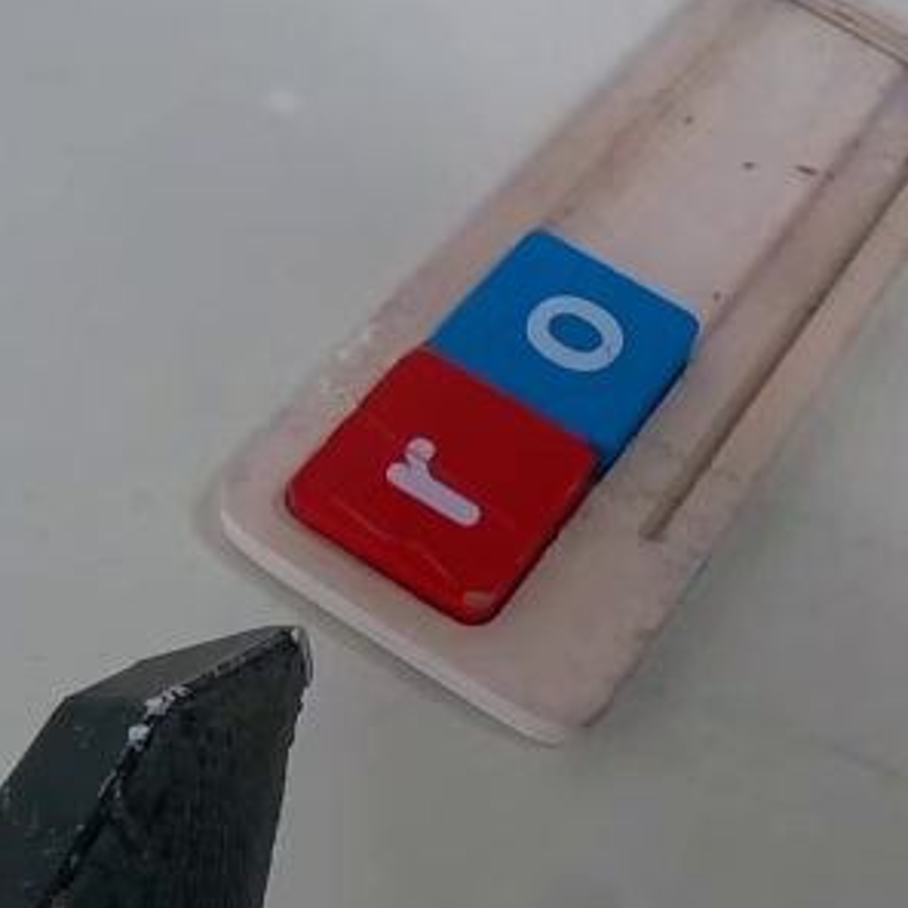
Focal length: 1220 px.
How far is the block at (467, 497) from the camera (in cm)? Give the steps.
True span ≈ 3.2 cm
Edge pixels: (343, 420), (544, 545)
Apparent span = √((544 - 343)² + (545 - 420)²) = 237 px
Distance = focal length × true span / apparent span = 1220 × 3.2 / 237 = 16.5 cm
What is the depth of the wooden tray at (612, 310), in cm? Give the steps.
True span ≈ 6.2 cm
Edge pixels: (473, 217), (787, 426)
Apparent span = √((787 - 473)² + (426 - 217)²) = 377 px
Distance = focal length × true span / apparent span = 1220 × 6.2 / 377 = 20.1 cm
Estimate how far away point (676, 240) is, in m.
0.20
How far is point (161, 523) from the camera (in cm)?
15.7
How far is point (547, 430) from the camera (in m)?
0.17
